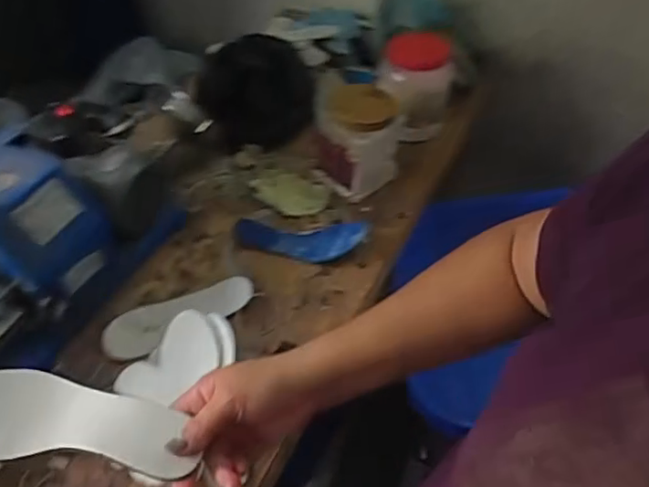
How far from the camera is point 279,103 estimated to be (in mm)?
1226

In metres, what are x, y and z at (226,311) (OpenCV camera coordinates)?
(-0.151, 0.104, 0.914)

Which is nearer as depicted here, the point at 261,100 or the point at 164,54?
the point at 261,100

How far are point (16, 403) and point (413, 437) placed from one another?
100.3 cm

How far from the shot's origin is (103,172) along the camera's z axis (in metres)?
0.902

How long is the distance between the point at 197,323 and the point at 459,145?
75.9 centimetres

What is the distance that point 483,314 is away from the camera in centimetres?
50.0

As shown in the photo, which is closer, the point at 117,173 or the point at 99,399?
the point at 99,399

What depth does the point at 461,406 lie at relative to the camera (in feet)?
3.326

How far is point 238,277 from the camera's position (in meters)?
0.936

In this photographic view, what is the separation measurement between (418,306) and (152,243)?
2.000 feet

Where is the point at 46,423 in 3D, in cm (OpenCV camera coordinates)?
(-22.4, 14.5, 47.1)

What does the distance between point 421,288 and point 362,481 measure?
929 mm

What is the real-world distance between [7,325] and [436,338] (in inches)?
24.18

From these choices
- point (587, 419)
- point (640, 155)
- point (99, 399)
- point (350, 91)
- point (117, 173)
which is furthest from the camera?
point (350, 91)

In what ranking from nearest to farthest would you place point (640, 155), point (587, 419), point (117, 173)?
point (587, 419), point (640, 155), point (117, 173)

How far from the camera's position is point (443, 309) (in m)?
0.500

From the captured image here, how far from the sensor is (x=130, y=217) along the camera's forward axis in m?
0.942

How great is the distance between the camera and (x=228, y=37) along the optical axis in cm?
171.3

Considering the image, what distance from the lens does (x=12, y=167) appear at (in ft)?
2.656

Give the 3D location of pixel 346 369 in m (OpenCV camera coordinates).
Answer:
(0.018, 0.102, 0.486)

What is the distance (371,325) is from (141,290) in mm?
564

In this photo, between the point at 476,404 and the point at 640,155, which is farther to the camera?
the point at 476,404
